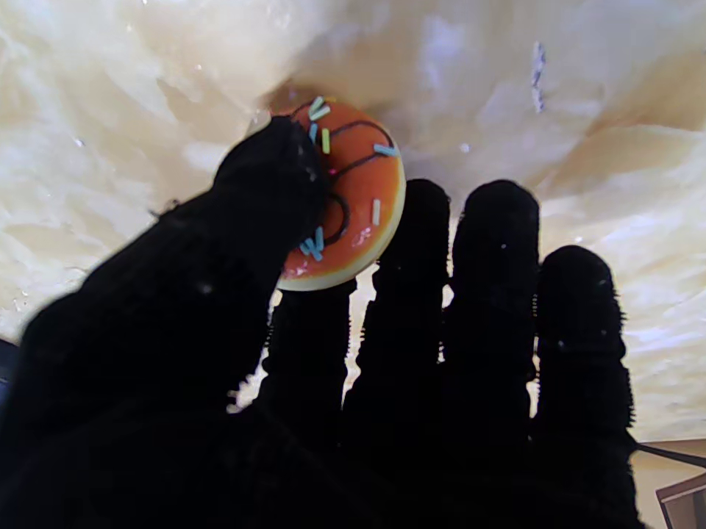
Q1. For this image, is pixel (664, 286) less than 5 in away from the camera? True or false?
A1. false

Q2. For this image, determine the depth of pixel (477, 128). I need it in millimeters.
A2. 114 mm from the camera.

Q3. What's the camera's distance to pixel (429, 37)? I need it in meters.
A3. It's about 0.095 m away.

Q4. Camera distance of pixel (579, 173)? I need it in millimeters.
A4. It's about 124 mm away.

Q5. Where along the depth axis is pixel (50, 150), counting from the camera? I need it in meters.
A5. Approximately 0.134 m.

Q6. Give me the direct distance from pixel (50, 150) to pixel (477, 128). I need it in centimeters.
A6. It comes to 13.5 cm.

